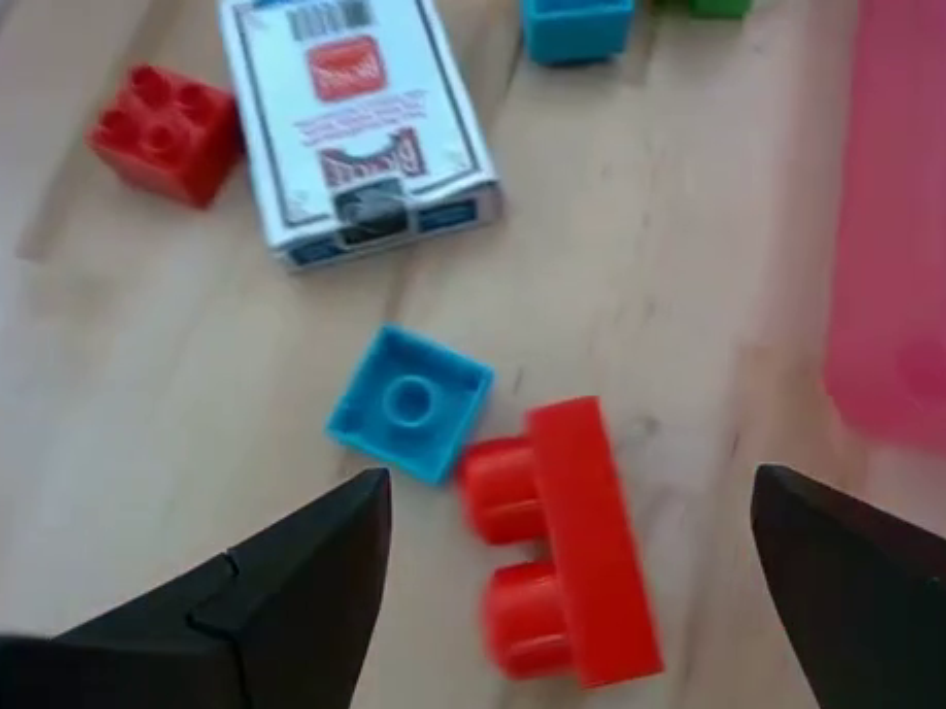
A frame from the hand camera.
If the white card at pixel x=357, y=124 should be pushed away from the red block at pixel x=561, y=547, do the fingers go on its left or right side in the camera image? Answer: right
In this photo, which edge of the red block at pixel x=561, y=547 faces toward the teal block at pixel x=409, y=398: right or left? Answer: left
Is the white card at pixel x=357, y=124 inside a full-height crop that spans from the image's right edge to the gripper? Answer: no
